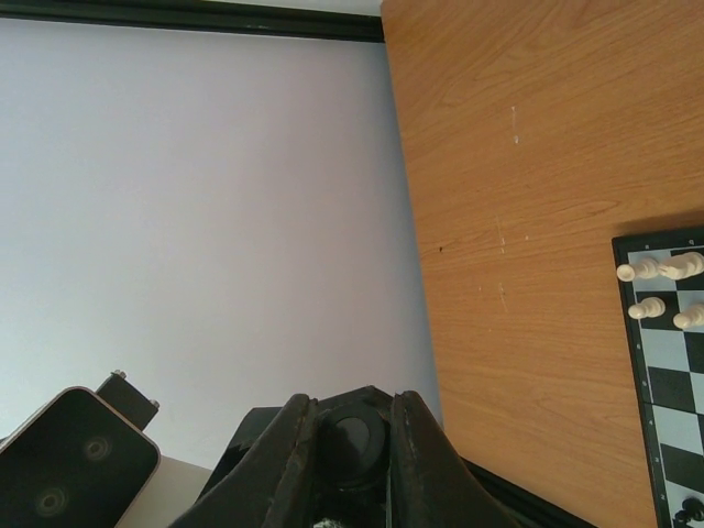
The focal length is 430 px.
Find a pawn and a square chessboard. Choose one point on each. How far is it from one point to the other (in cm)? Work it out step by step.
Pawn: pixel (651, 307), depth: about 33.7 cm
Square chessboard: pixel (666, 352), depth: about 33.9 cm
Offset in the image plane: about 3.8 cm
Depth offset = 33.9 - 33.7 = 0.2 cm
Straight-line distance = sqrt(offset in the image plane^2 + depth offset^2) = sqrt(3.8^2 + 0.2^2) = 3.8 cm
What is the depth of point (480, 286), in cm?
54.8
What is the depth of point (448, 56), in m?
0.539
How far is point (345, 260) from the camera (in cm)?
67.6
